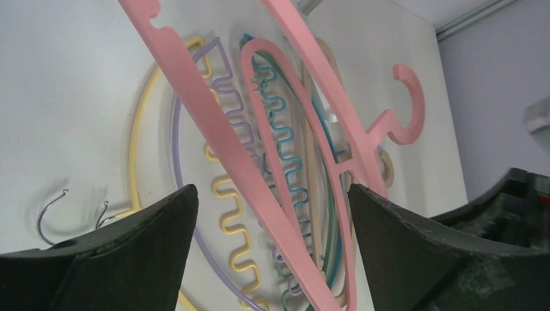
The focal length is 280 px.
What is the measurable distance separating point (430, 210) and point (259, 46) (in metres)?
0.499

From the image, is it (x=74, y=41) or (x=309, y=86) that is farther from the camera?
(x=309, y=86)

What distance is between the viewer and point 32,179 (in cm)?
26.0

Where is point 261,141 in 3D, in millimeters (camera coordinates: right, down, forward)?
(-21, -22, 397)

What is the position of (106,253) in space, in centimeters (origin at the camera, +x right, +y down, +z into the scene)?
(-4.2, 2.4, 6.9)

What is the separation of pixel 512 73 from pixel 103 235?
919mm

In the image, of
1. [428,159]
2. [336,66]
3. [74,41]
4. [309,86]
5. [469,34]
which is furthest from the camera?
[469,34]

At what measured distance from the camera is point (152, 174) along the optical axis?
317mm

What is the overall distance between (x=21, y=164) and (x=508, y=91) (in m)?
0.952

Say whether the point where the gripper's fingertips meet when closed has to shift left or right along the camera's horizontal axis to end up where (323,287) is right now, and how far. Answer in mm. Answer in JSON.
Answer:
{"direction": "right", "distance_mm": 35}

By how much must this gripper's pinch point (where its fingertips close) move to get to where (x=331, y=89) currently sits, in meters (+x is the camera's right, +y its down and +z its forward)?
(0.042, -0.068, 0.055)

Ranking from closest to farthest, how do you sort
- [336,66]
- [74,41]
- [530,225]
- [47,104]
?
[530,225] → [47,104] → [74,41] → [336,66]

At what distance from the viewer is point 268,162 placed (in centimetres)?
39.2

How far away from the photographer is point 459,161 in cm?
72.6

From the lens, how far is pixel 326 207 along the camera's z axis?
445 mm

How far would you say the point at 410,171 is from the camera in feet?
1.948

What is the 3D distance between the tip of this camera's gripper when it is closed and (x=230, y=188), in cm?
22.4

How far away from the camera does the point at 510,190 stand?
188 mm

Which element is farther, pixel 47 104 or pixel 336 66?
pixel 336 66

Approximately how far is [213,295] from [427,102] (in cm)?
65.3

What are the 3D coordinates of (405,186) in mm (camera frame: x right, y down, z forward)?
(267, 60, 574)

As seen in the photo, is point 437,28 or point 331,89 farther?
point 437,28

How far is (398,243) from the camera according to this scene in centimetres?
9.1

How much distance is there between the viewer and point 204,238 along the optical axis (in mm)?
335

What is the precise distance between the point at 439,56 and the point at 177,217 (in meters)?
0.891

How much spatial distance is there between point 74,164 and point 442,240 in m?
0.323

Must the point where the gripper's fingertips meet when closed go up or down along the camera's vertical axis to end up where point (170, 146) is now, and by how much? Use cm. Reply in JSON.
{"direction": "up", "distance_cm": 3.1}
